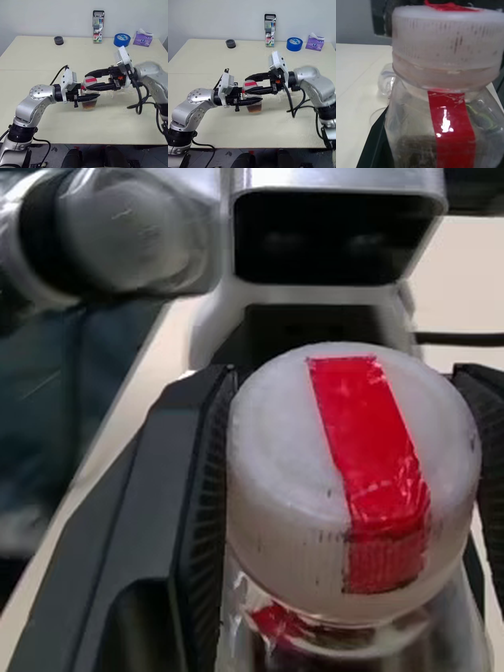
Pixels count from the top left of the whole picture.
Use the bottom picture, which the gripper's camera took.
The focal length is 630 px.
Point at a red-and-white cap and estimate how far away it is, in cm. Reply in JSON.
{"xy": [349, 484], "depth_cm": 7.9}
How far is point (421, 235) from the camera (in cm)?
13.2
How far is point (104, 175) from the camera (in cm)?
26.3
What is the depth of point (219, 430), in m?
0.085
